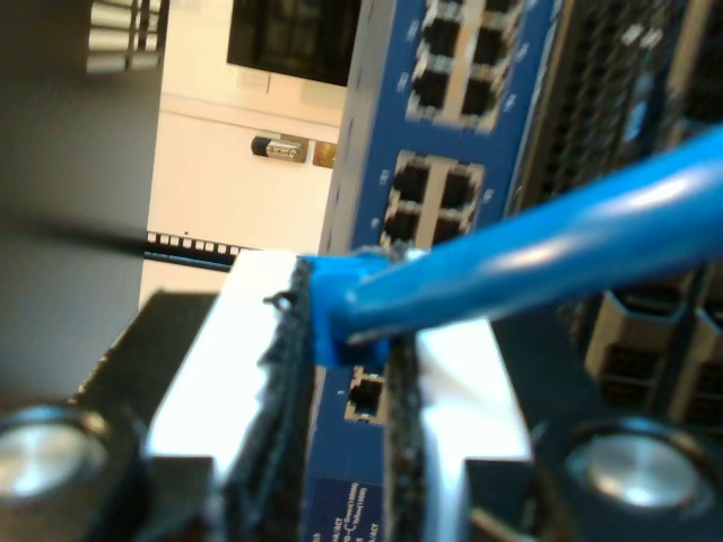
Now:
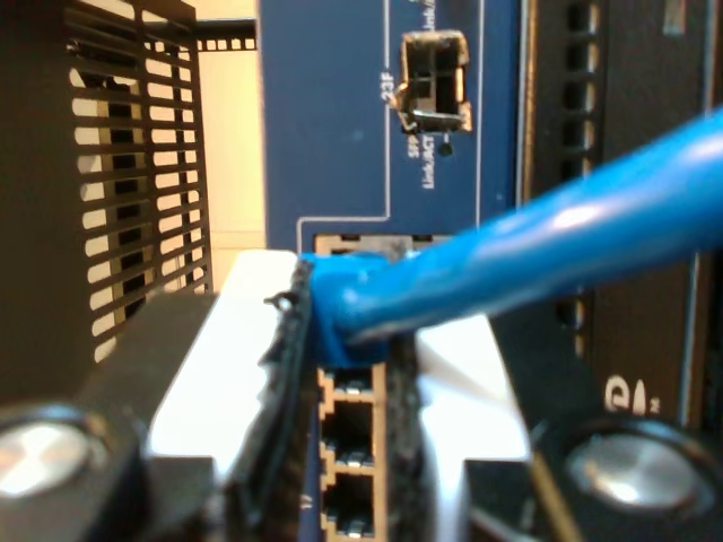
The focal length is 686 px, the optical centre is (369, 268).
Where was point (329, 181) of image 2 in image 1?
out of view
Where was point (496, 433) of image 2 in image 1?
on the gripper
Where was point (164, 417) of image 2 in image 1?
on the gripper
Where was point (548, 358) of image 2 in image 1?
on the gripper
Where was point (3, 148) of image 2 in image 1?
out of view
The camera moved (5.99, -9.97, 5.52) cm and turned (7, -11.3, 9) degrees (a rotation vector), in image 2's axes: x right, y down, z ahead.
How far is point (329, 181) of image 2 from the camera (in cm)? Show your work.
Same point in image 1: out of view, so can't triangulate
Depth by eye ≈ 13.0 cm
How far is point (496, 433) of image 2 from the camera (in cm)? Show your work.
Same point in image 1: it moves with the camera, so can't triangulate
Depth by eye ≈ 6.9 cm
